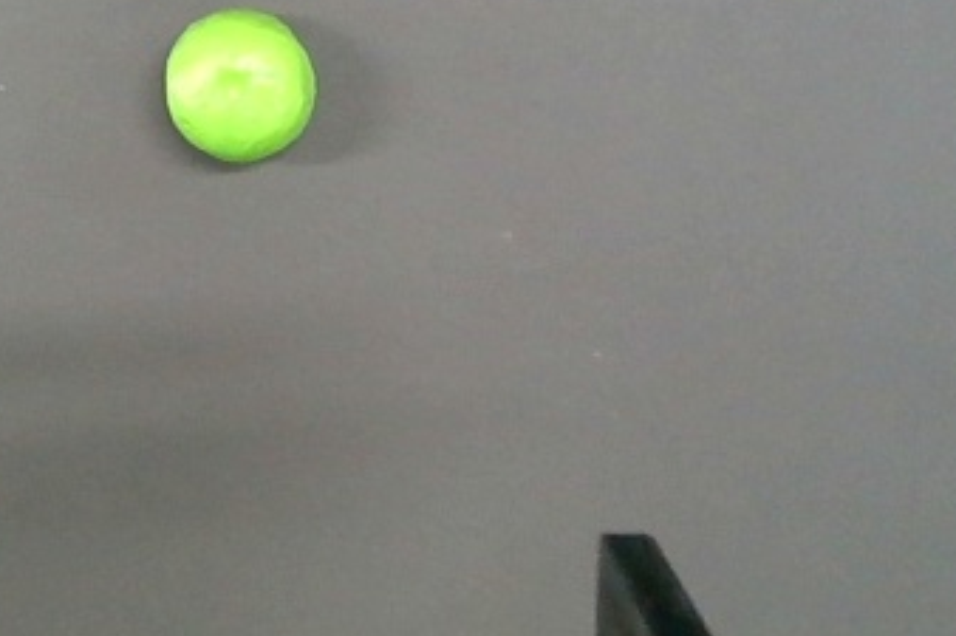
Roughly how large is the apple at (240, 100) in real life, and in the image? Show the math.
Physical span ≈ 7.7 cm
Opposite edges: (240, 9), (240, 165)
Span in the image = 165 - 9 = 156 px
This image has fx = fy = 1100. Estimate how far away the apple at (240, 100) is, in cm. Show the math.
Distance from the camera = focal length * physical span / span in the image = 1100 * 7.7 / 156 = 54.3 cm
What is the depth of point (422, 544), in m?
0.653
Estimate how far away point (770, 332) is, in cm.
62.2
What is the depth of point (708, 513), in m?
0.644
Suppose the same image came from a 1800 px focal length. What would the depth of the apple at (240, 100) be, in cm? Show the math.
Distance from the camera = focal length * physical span / span in the image = 1800 * 7.7 / 156 = 88.8 cm
